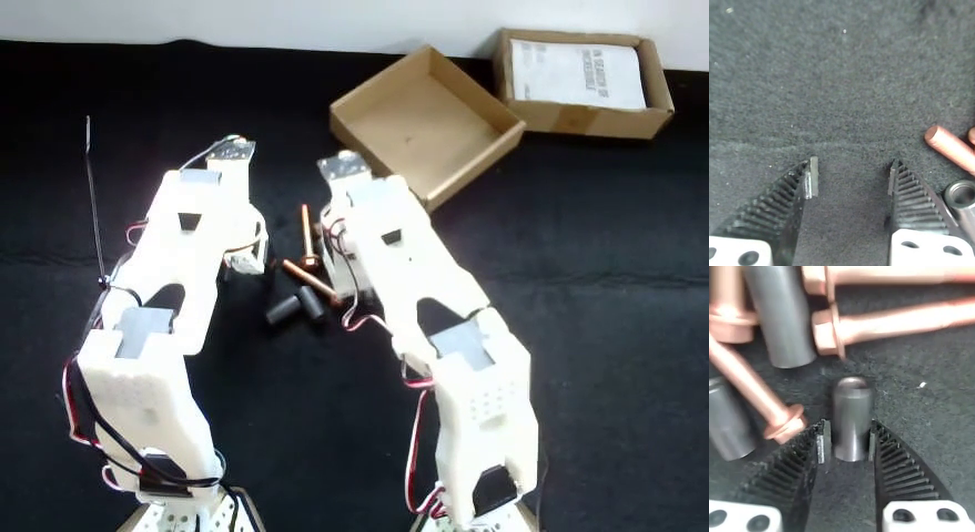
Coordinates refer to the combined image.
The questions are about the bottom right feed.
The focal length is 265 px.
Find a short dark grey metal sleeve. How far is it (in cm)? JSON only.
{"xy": [851, 409], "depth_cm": 11.3}
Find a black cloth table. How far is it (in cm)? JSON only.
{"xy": [957, 427], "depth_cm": 13.4}
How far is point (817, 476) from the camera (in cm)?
15.6
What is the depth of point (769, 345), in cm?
10.5
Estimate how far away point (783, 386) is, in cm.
12.8
